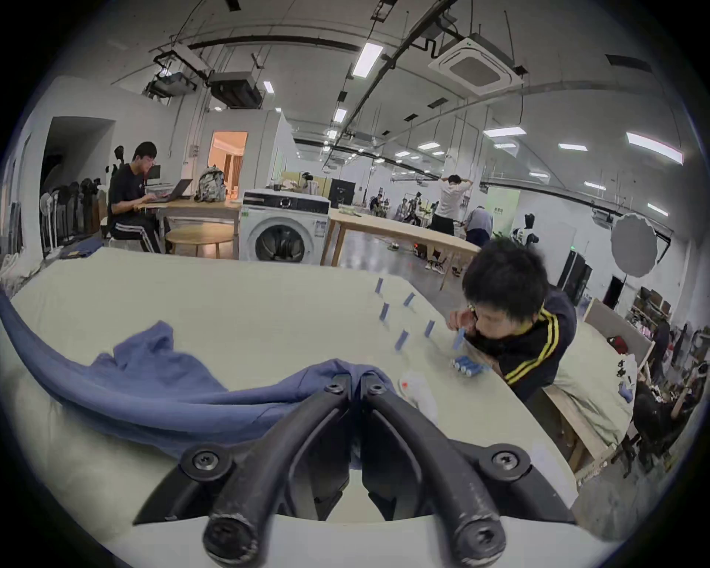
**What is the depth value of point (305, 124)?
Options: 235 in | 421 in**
235 in

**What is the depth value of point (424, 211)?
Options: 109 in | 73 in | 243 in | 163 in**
243 in

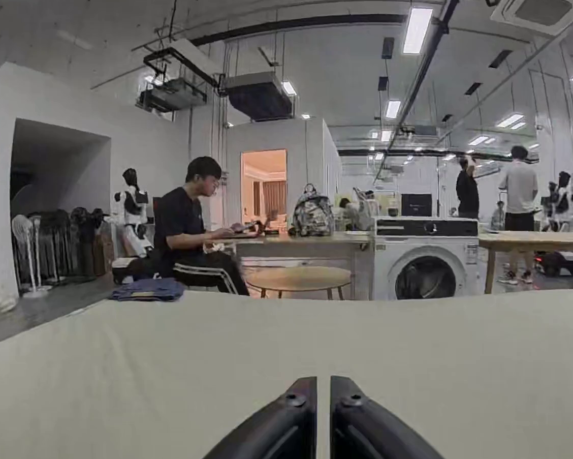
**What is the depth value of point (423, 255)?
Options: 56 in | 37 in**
56 in

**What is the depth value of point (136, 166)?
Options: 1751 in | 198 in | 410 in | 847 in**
198 in

